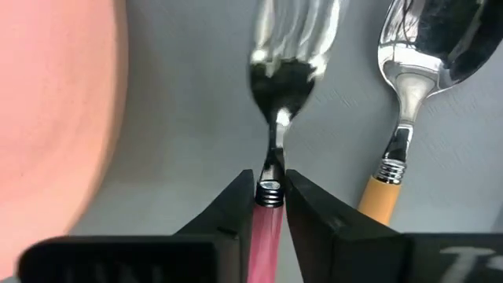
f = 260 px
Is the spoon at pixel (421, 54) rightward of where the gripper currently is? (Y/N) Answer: Y
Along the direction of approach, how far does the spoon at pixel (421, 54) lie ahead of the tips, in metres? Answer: Around 0.016 metres
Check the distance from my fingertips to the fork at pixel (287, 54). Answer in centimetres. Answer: Around 5.4 centimetres
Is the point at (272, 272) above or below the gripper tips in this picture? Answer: Below
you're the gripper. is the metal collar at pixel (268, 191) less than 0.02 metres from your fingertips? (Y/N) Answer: Y
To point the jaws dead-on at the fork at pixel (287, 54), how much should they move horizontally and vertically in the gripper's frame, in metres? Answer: 0.003 metres to the right, 0.051 metres up
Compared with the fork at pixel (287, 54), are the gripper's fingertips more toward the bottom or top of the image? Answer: Bottom
